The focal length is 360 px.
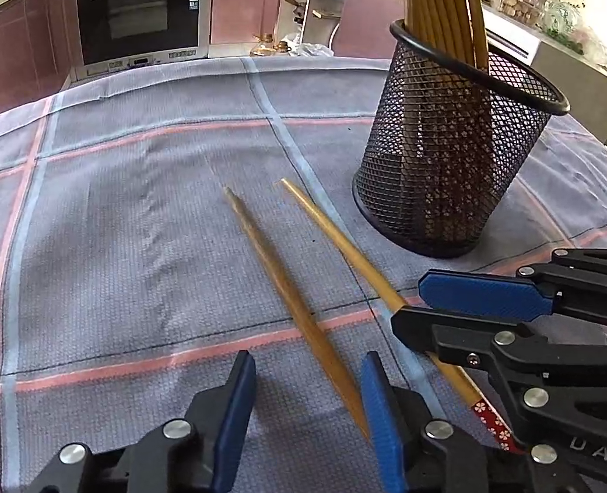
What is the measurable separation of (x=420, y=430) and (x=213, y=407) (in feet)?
0.174

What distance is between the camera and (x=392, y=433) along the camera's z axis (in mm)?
75

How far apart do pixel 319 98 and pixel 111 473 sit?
270 millimetres

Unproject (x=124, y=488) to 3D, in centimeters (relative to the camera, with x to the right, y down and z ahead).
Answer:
(-4.1, 5.3, 5.9)

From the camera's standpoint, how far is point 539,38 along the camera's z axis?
0.527 metres

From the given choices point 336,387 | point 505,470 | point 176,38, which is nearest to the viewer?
point 505,470

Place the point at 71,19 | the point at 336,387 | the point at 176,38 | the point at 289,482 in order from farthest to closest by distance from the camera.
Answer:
the point at 176,38 → the point at 71,19 → the point at 336,387 → the point at 289,482

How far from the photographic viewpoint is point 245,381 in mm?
104

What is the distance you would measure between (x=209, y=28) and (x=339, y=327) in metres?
2.366

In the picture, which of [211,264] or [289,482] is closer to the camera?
[289,482]

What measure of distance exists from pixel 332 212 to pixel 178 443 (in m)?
0.140

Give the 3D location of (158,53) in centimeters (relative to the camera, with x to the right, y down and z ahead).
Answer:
(-92.4, -125.4, 193.0)

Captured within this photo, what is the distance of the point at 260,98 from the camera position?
9.95 inches

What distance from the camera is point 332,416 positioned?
11.7 cm

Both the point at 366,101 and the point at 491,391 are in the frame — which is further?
the point at 366,101

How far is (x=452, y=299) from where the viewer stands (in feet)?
0.479

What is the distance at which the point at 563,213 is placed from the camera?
0.745 feet

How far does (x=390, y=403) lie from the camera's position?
3.45 inches

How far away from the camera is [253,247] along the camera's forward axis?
0.535 ft

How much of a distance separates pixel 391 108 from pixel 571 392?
0.443 ft

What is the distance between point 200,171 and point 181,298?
0.081 m

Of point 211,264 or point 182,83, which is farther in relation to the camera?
point 182,83

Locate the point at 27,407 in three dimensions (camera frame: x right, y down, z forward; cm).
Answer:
(-10.4, 5.8, 9.5)
